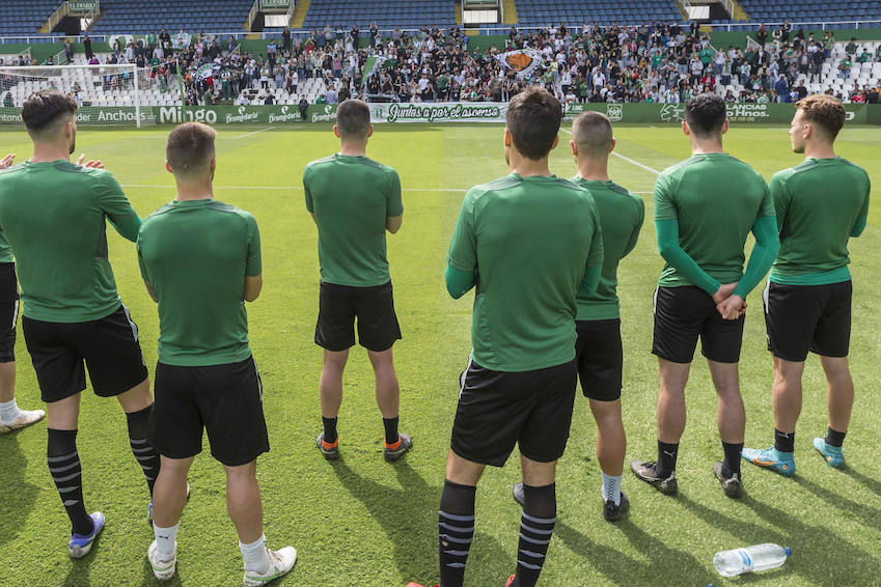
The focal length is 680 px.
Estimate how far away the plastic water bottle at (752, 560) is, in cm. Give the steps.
Opposite edges: (713, 566), (790, 552)
Real size: about 40.2 cm
Size in pixels = sqrt((790 - 713)^2 + (566 - 552)^2) = 78 px
Depth = focal length * real size / size in pixels = 680 * 40.2 / 78 = 350.5 cm
